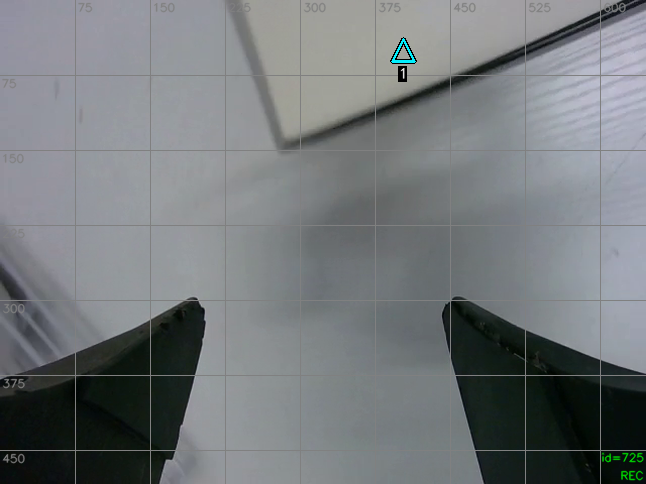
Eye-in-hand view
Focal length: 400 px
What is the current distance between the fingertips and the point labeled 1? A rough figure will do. 13 centimeters
